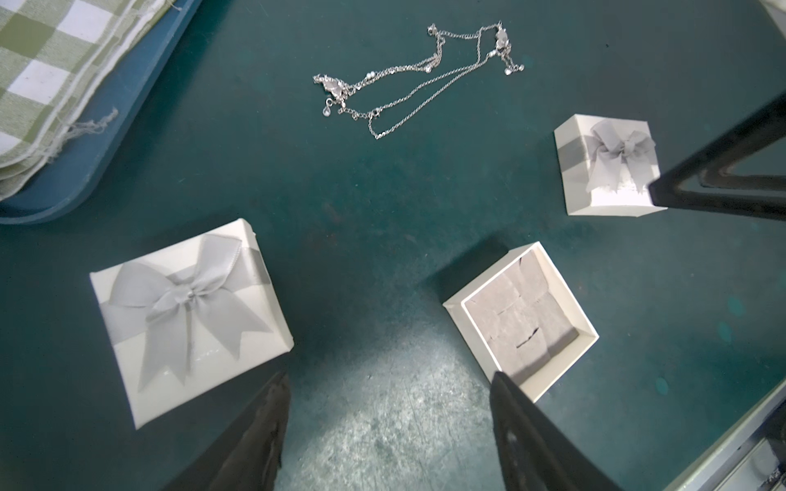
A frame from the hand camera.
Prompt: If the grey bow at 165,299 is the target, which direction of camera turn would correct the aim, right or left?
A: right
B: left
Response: B

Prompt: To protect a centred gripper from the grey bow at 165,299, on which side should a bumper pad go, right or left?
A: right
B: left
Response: B

